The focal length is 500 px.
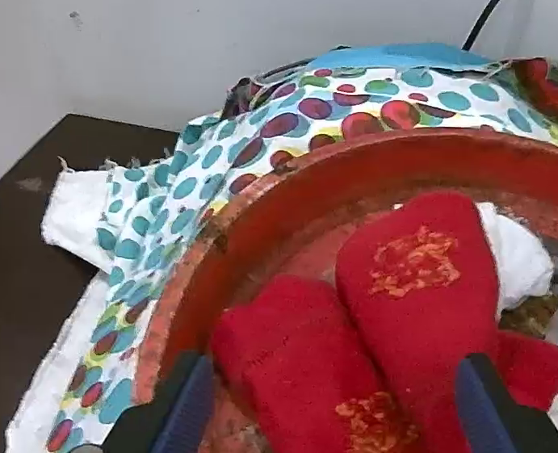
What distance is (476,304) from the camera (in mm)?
147

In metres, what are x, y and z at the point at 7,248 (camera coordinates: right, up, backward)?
(-0.282, -0.022, -0.459)

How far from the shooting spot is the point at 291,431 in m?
0.155

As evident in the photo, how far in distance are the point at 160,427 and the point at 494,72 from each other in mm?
354

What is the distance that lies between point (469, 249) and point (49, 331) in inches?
14.28

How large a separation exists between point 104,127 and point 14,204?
0.526 ft

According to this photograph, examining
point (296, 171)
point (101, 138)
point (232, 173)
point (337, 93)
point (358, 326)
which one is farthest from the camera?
point (101, 138)

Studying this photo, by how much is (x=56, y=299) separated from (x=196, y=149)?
0.187 m

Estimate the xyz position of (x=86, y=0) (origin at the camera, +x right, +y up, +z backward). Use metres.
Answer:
(-0.235, 0.265, -0.515)

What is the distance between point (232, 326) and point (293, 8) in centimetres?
36.3

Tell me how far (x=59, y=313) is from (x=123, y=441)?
1.199ft

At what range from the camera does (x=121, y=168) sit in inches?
21.34

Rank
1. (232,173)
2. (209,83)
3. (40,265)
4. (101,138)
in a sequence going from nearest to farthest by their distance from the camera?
1. (232,173)
2. (40,265)
3. (209,83)
4. (101,138)

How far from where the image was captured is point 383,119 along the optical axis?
32.0cm

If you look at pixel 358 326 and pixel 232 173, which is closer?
pixel 358 326

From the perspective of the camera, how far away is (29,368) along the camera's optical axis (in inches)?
14.41

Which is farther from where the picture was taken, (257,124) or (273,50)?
(273,50)

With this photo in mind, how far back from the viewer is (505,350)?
0.530ft

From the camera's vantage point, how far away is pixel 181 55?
0.528 m

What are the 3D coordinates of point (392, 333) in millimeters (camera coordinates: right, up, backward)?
(36, -35, -155)

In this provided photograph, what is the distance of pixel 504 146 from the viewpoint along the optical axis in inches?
10.87

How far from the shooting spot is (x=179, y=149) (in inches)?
19.10
